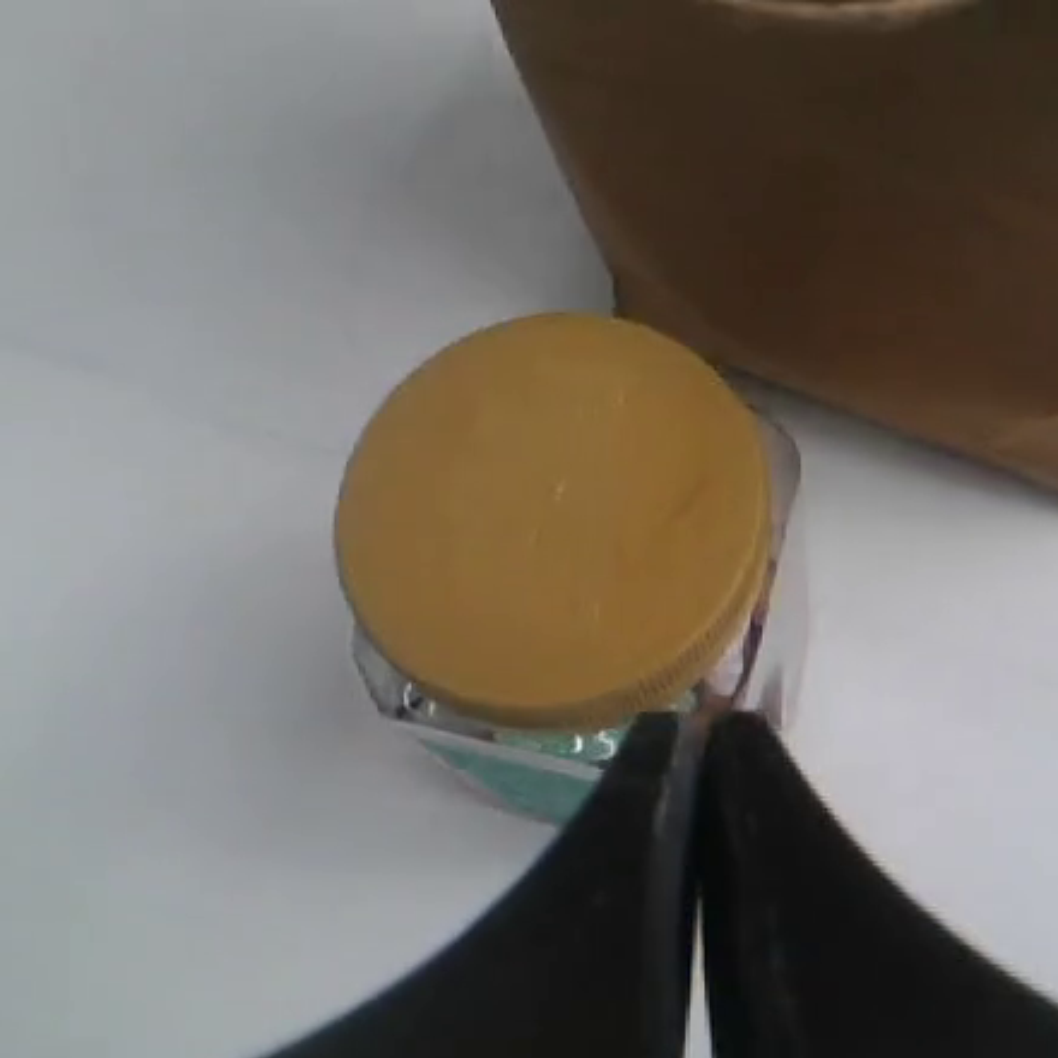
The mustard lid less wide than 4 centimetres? no
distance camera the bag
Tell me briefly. Roughly 31 centimetres.
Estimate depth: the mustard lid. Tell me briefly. Depth: 25 centimetres.
